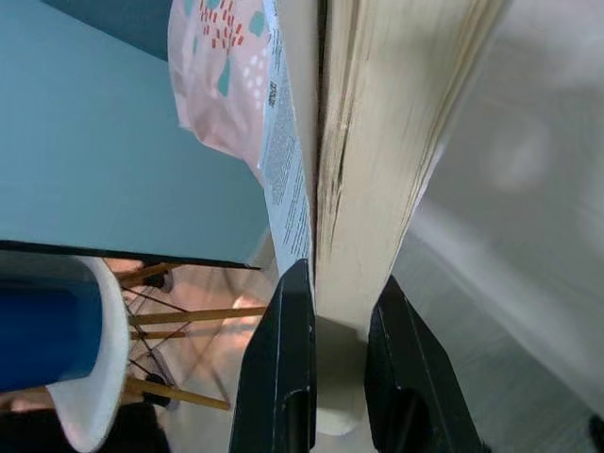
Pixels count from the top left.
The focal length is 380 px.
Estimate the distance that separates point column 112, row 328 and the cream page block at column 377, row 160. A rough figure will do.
37 in
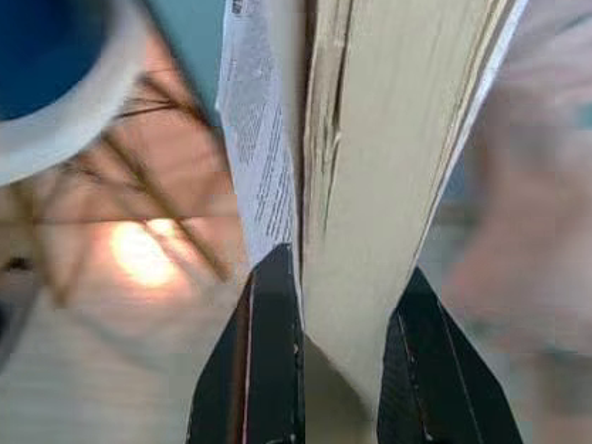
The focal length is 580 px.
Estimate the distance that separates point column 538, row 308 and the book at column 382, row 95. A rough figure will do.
14 in
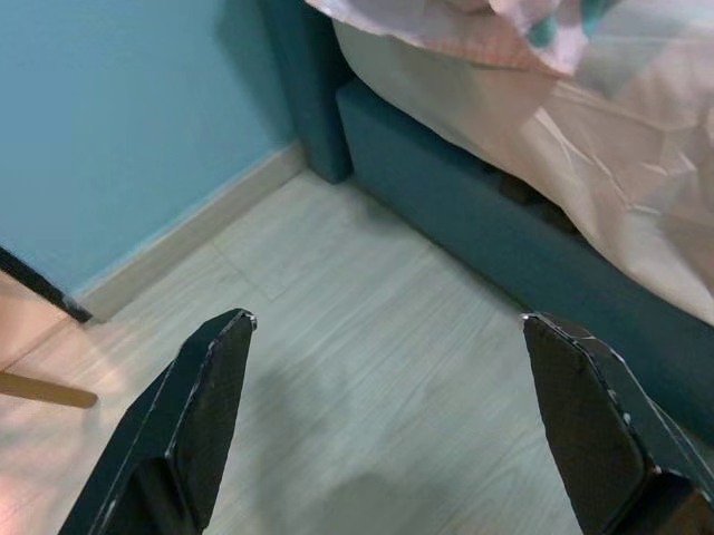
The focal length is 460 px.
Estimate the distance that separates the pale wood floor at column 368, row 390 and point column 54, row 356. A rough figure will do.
20 in
